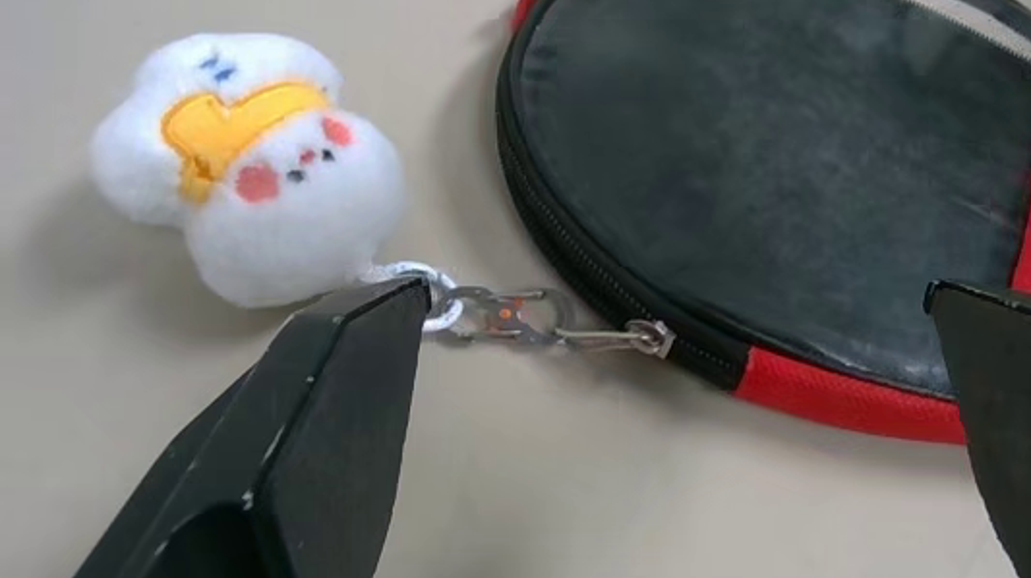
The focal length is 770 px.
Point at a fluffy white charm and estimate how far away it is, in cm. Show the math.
Position in the image: (229, 147)
Edges: (141, 65), (372, 262)
Size in the image = √((372 − 141)² + (262 − 65)²) = 304 px
Actual size ≈ 6.3 cm
Distance = focal length × actual size ÷ size in the image = 770 × 6.3 ÷ 304 = 16.0 cm
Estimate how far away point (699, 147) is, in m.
0.20
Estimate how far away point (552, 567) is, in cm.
14.3
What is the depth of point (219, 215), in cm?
14.8
